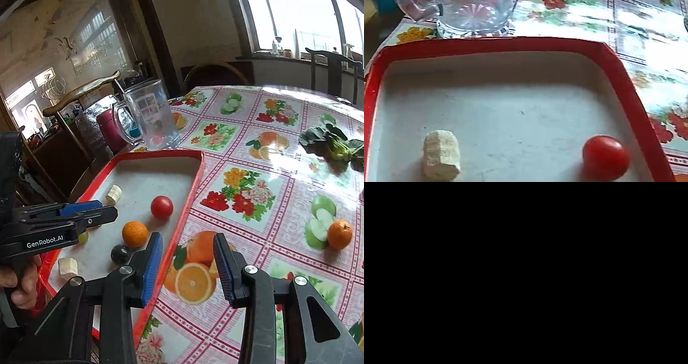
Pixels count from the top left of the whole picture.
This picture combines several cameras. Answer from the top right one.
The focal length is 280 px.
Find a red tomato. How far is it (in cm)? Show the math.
Position in the image: (605, 157)
Endpoints: (582, 159), (629, 159)
Apparent span = 629 − 582 = 47 px
Real span ≈ 3.3 cm
Depth = focal length × real span / apparent span = 280 × 3.3 / 47 = 19.7 cm
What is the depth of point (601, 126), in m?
0.226
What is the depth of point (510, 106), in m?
0.220
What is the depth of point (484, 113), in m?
0.211
